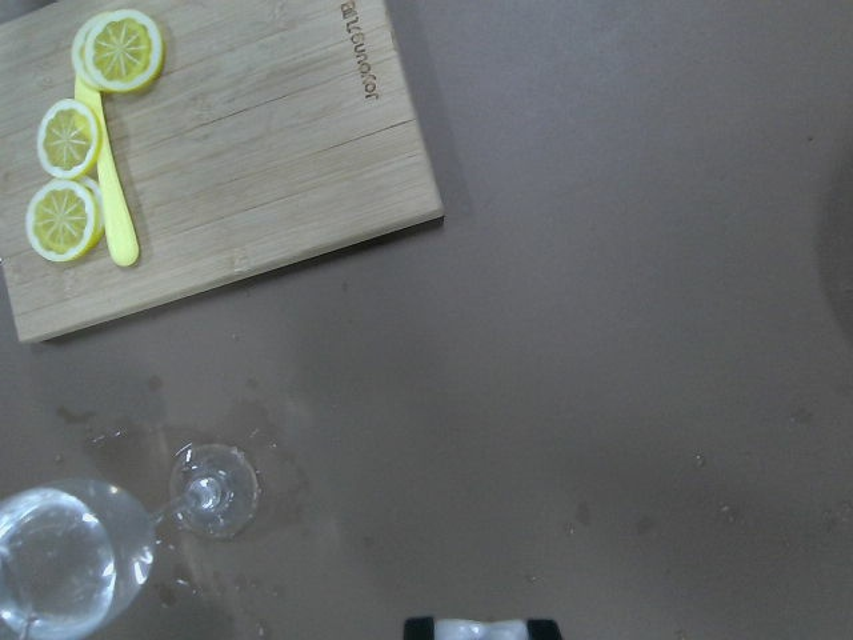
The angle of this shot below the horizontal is 79 deg.
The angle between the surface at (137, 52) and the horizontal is 6 deg.
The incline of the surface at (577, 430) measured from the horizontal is 0 deg.
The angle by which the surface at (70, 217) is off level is 1 deg.
